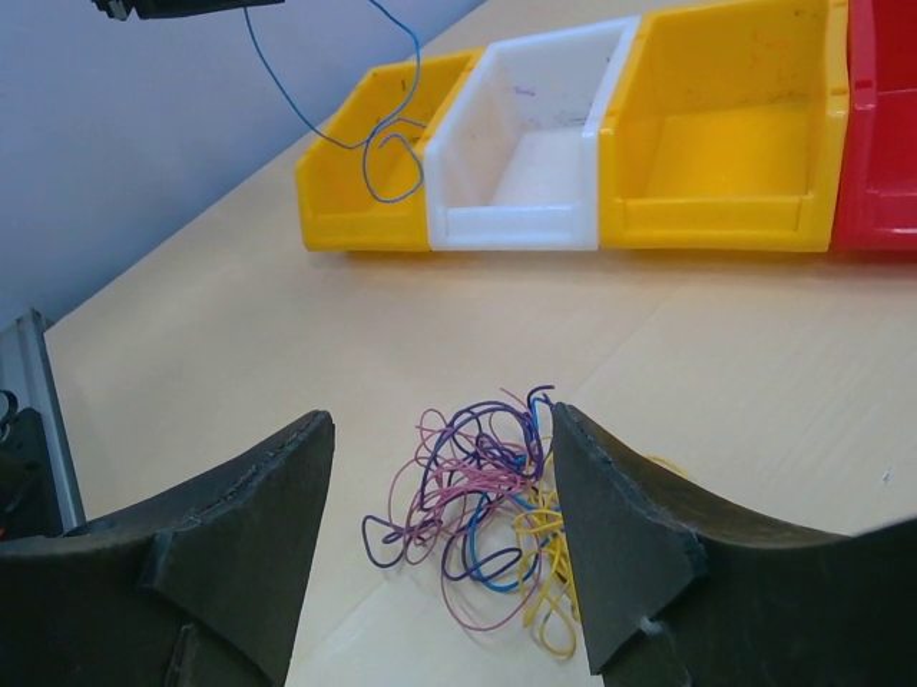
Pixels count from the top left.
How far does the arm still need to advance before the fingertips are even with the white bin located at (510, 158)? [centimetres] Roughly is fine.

The white bin located at (510, 158): 34 centimetres.

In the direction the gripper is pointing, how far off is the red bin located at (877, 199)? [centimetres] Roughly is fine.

14 centimetres.

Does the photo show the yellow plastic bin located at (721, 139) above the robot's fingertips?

Yes.

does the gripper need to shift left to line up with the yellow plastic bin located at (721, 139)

no

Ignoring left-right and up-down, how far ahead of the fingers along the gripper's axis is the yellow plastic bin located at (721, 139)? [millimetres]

Approx. 286 millimetres.

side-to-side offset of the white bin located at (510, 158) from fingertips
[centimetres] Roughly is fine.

Probably 5 centimetres right.

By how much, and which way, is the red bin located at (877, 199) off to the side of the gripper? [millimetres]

Maybe 205 millimetres right.

